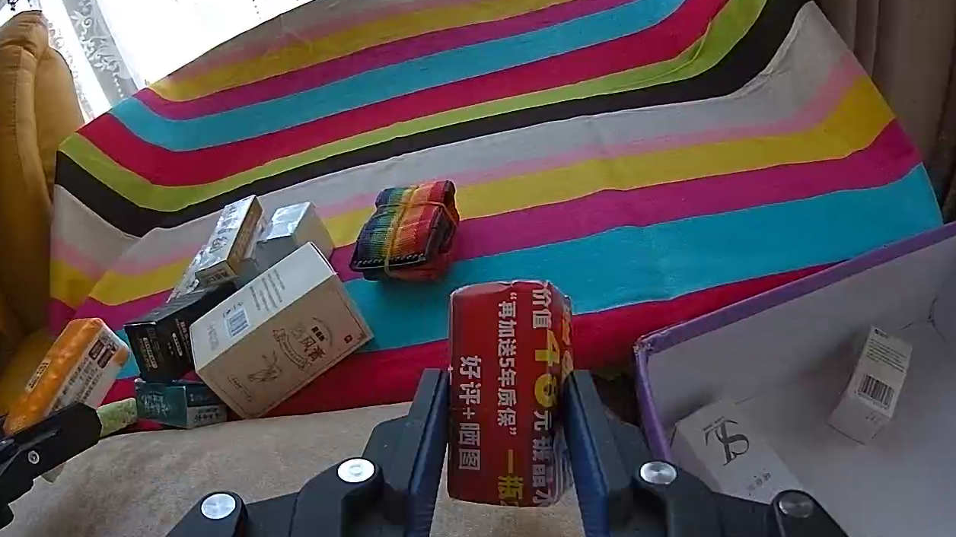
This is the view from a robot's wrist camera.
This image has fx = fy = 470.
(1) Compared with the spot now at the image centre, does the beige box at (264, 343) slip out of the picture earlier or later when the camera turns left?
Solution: Later
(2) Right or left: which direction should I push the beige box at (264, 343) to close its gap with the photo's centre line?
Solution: Right
